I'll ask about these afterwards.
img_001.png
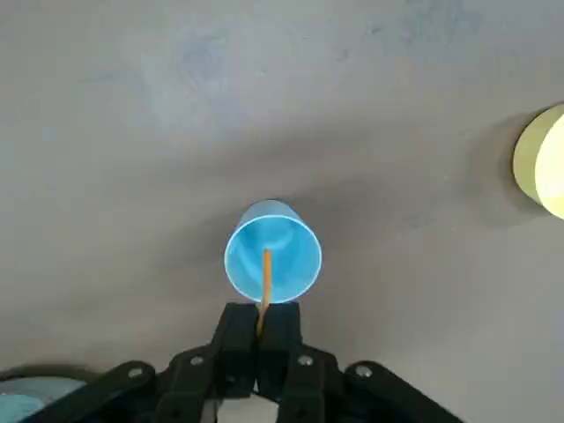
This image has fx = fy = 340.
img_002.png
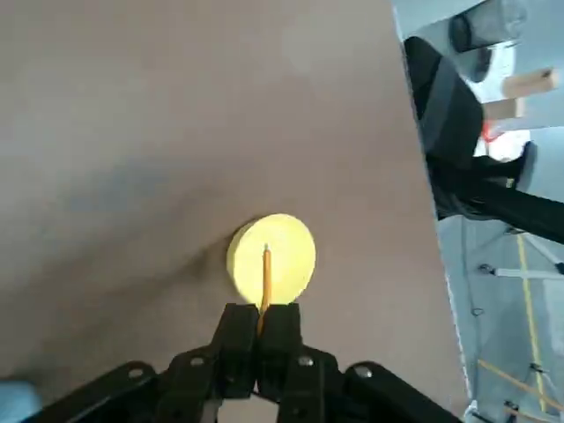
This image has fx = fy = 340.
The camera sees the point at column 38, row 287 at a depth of 12.8 inches.
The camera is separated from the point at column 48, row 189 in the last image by 12.8 inches.
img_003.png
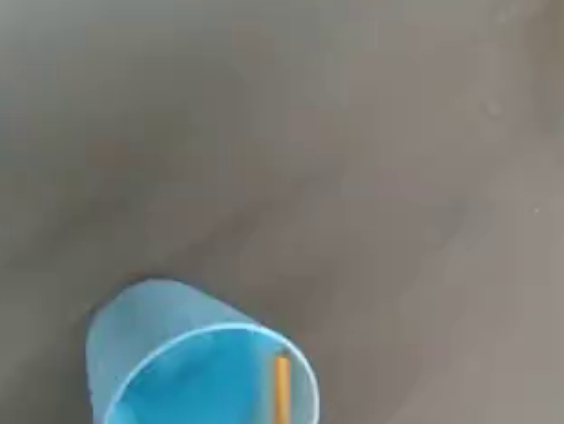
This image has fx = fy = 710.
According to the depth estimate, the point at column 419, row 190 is 12.9 inches from the camera.
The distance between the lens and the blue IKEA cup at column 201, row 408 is 11.3 inches.
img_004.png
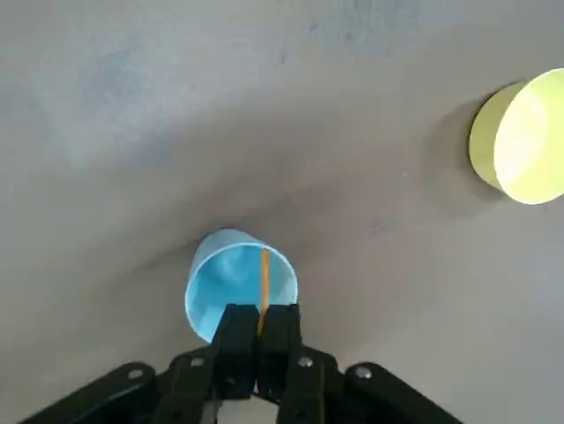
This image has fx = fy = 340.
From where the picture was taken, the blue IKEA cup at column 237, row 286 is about 11.8 inches away.
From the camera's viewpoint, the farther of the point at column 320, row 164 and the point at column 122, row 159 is the point at column 320, row 164.
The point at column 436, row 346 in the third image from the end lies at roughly 28.4 inches from the camera.
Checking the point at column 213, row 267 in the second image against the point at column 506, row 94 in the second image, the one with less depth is the point at column 213, row 267 in the second image.
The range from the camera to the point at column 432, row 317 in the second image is 27.6 inches.
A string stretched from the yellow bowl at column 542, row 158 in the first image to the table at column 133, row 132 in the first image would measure 14.5 inches.
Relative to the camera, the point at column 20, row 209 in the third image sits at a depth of 10.8 inches.
